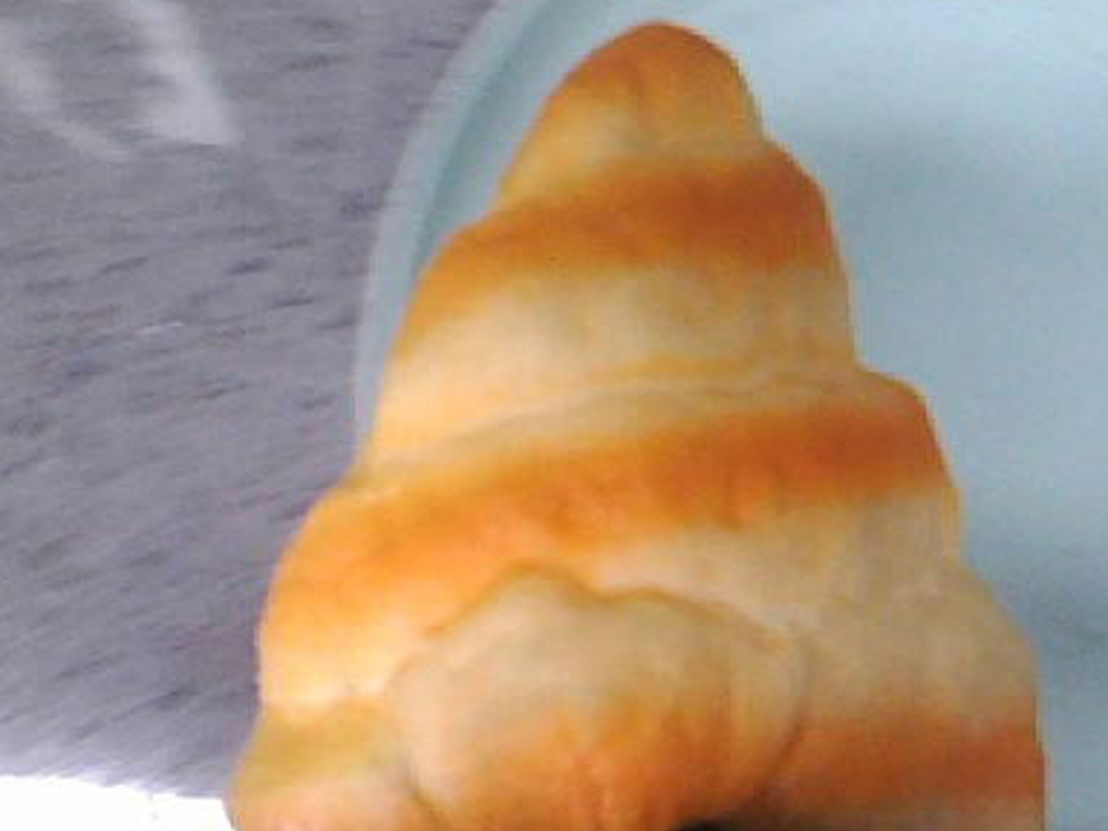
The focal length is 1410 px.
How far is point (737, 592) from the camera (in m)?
0.111
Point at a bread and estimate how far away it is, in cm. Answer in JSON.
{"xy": [630, 581], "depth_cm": 11.0}
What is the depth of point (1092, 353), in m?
0.259
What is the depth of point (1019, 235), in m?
0.257
